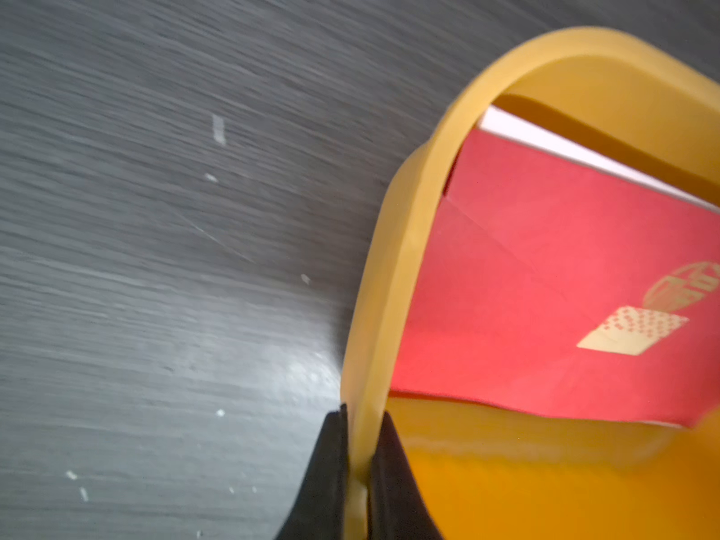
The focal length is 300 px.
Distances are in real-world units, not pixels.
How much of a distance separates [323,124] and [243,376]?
11.1 centimetres

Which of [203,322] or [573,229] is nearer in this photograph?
[573,229]

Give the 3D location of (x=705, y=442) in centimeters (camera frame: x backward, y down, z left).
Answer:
(-17.7, 8.9, -19.1)

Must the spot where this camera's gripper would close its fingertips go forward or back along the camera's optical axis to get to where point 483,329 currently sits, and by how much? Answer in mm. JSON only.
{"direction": "forward", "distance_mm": 24}

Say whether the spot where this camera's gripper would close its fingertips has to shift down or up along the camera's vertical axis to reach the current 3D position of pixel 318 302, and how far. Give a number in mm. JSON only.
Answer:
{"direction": "up", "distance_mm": 34}

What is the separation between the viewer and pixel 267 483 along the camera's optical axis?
154mm

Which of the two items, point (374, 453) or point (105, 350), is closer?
point (374, 453)

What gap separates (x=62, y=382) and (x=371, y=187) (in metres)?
0.15

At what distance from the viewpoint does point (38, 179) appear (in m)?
0.11

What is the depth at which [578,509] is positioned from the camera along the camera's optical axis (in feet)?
0.51

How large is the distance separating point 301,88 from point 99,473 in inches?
7.14

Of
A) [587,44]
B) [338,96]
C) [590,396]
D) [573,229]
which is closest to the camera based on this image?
[587,44]

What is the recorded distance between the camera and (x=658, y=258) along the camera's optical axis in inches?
4.39

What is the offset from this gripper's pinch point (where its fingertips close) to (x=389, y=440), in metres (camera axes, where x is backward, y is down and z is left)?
(0.020, -0.008, -0.010)

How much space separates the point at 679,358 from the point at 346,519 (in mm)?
170

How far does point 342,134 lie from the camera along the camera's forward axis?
12.6 centimetres

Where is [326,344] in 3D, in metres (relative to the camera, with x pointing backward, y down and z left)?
(-0.145, 0.033, 0.016)

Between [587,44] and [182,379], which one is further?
[182,379]

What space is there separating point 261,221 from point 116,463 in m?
0.12

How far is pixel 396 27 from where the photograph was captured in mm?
122

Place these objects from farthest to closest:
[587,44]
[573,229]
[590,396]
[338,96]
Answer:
[590,396], [338,96], [573,229], [587,44]

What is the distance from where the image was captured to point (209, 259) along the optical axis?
125 mm

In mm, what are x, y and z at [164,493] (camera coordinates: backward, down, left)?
(-143, 99, 93)

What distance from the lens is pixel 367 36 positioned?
0.12m

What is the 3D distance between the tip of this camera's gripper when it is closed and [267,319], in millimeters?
62

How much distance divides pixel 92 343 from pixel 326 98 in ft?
0.44

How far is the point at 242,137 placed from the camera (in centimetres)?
11.8
